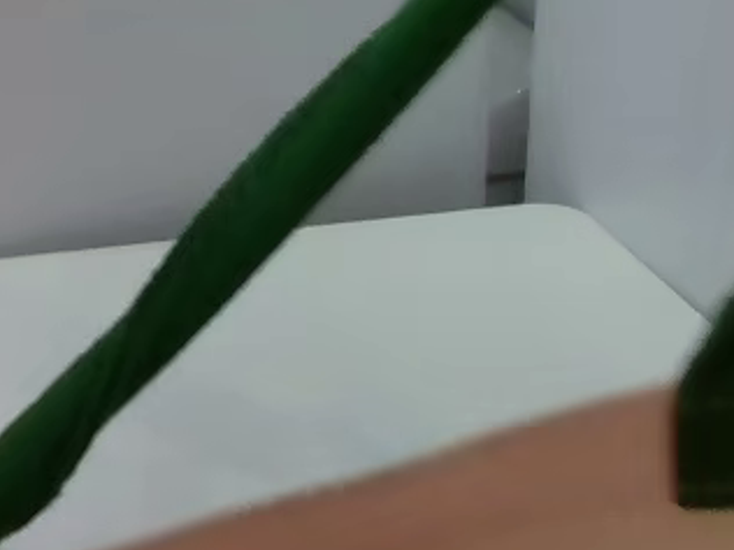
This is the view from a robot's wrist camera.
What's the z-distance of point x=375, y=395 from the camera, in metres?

around 0.579 metres

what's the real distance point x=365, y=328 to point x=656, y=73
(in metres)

around 0.195 metres

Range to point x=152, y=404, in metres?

around 0.569 metres

